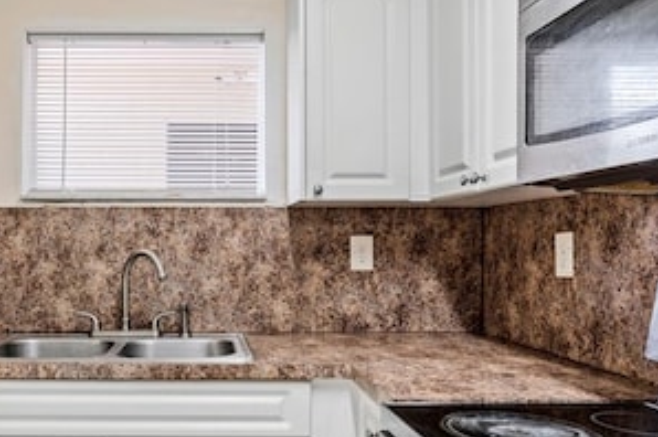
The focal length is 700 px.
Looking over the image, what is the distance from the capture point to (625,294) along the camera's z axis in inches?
70.5

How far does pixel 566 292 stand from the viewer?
2055 millimetres

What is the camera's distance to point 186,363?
1747mm

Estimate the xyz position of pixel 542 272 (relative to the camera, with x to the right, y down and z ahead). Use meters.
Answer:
(0.60, 0.16, 2.20)

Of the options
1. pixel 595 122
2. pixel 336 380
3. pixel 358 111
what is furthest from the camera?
pixel 358 111

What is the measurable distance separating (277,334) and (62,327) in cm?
74

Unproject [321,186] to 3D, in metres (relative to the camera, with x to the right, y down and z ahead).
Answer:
(-0.03, -0.09, 2.14)

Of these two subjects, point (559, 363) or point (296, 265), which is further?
point (296, 265)

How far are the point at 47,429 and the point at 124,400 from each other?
21cm

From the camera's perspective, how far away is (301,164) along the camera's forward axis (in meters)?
2.15

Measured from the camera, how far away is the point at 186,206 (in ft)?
7.91

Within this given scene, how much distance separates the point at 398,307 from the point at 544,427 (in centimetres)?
123

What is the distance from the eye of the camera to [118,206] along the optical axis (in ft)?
7.77

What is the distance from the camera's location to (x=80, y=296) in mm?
2316

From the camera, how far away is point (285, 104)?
2515 millimetres

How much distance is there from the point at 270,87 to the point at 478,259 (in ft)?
3.12

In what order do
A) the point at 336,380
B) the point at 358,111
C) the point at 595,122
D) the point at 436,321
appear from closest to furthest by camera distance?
1. the point at 595,122
2. the point at 336,380
3. the point at 358,111
4. the point at 436,321

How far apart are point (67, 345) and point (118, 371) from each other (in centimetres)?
59

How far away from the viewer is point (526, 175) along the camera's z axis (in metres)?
1.43

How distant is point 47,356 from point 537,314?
154 centimetres

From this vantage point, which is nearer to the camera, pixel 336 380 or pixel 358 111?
pixel 336 380

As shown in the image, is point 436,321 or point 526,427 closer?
point 526,427

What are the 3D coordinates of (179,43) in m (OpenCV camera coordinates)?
(-0.54, -0.63, 2.49)
